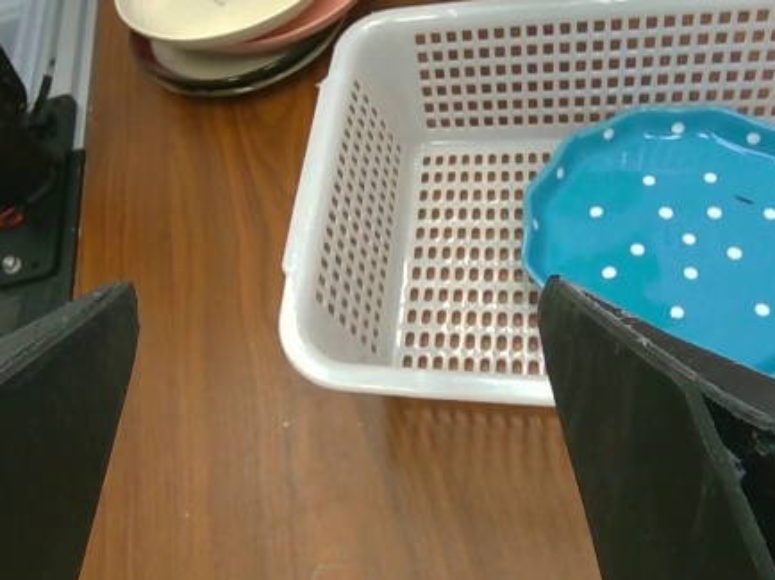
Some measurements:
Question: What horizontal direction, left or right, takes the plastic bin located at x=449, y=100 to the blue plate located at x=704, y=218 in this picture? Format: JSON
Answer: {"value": "right"}

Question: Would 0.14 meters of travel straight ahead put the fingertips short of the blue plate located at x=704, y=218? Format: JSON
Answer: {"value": true}

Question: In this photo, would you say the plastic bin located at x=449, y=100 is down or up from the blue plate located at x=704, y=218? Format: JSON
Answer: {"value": "up"}

